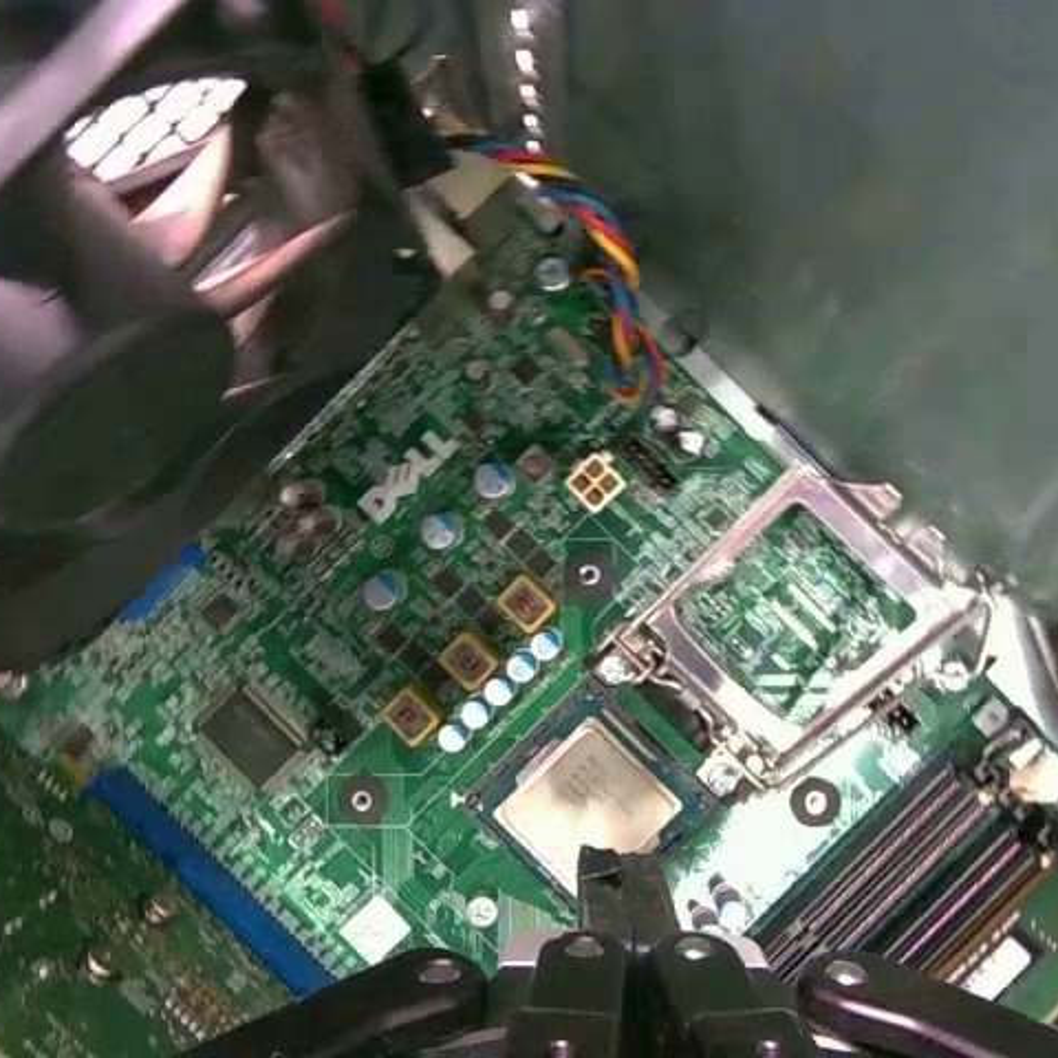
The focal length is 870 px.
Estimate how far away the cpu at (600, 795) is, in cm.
20.4
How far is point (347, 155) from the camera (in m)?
0.113
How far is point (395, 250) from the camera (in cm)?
13.3
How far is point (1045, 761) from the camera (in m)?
0.187
